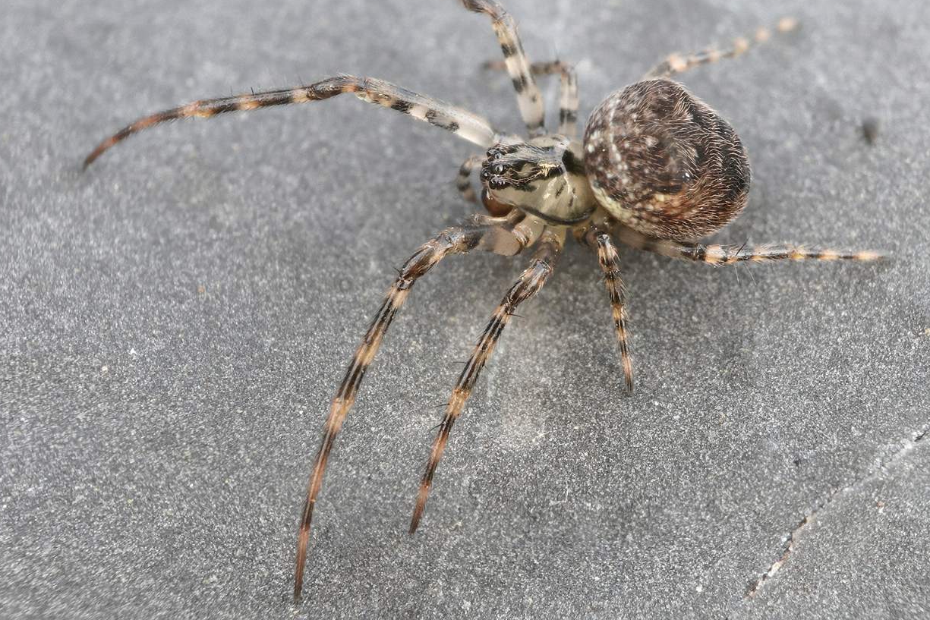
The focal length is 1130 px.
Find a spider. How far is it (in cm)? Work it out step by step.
Pixel: (543, 195)
Edge pixels: (84, 162), (789, 26)
Size in the image = sqrt((789 - 84)^2 + (162 - 26)^2) = 718 px
Real size ≈ 2.0 cm
Depth = focal length * real size / size in the image = 1130 * 2.0 / 718 = 3.1 cm
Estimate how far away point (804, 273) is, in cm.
3.3
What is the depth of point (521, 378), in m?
0.032
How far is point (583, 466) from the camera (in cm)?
3.0
